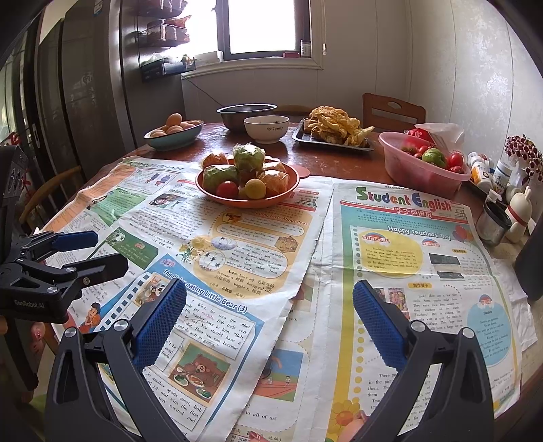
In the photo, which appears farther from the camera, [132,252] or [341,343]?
[132,252]

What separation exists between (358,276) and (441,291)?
103mm

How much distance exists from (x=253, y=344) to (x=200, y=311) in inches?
2.20

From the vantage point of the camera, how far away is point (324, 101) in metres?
1.122

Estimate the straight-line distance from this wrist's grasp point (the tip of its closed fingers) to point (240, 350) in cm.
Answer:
6.4

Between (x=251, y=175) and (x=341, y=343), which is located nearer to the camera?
(x=341, y=343)

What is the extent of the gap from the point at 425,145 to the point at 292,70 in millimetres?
1028

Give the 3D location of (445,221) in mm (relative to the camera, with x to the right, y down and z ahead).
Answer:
(281, -5, 242)

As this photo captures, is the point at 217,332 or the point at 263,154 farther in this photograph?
the point at 263,154

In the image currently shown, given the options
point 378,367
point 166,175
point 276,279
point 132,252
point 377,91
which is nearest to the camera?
point 378,367

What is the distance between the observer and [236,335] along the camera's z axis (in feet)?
0.483

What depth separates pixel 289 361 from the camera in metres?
0.131

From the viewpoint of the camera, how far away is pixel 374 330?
0.262 feet

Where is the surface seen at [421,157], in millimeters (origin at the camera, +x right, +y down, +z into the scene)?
(305, -133, 320)

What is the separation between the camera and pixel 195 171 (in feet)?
1.203

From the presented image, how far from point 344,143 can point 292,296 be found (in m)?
0.407

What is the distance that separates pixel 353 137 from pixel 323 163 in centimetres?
13.2

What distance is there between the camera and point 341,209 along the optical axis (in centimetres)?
27.0

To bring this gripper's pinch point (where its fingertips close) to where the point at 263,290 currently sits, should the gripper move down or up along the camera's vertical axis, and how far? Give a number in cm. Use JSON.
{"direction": "down", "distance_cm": 2.3}

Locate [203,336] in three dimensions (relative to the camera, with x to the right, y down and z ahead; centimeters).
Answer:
(-5.3, 9.0, 14.5)

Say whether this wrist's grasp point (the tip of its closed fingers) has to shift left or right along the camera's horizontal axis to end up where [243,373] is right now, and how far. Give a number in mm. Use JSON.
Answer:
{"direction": "left", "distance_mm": 20}

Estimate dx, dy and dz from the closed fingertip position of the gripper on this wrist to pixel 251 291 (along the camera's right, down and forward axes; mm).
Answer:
(-17, 24, 51)

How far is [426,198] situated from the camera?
270 millimetres

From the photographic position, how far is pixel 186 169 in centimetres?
37.7

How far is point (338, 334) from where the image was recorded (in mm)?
145

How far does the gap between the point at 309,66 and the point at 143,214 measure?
1.264 meters

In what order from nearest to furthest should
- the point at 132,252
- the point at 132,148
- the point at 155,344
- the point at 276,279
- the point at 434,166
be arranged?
the point at 155,344 → the point at 276,279 → the point at 132,252 → the point at 434,166 → the point at 132,148
